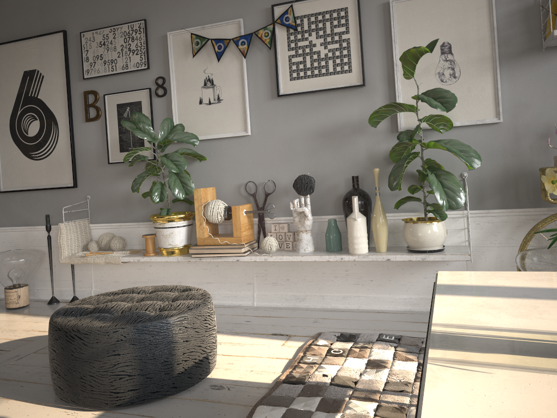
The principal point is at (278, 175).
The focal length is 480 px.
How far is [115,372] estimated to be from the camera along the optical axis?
6.09 ft

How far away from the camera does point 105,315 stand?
2.00 meters

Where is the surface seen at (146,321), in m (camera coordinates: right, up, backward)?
(-0.52, -0.58, -1.91)

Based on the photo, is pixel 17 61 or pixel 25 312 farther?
pixel 17 61

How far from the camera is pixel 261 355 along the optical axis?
2371 mm

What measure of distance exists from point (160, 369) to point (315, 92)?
1894 mm

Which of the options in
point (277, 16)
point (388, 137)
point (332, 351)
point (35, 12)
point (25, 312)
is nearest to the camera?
point (332, 351)

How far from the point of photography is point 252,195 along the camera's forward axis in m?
3.24

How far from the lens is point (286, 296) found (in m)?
3.21

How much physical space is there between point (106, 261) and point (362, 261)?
1.75 m

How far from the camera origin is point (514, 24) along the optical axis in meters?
2.72

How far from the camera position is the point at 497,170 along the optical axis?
2768 mm

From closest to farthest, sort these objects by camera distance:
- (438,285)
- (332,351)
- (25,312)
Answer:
(438,285) < (332,351) < (25,312)

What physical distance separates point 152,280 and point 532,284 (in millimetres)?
2779

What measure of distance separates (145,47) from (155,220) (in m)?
1.29

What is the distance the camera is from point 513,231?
275 centimetres

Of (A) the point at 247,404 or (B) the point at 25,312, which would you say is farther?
(B) the point at 25,312

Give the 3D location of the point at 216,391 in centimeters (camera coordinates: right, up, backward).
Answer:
(-26, -89, -199)

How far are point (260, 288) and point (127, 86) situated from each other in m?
1.79

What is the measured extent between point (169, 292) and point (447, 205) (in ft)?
4.84

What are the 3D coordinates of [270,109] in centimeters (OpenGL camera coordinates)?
(-6, 45, -323)

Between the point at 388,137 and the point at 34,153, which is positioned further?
the point at 34,153

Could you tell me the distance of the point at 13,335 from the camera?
297 centimetres
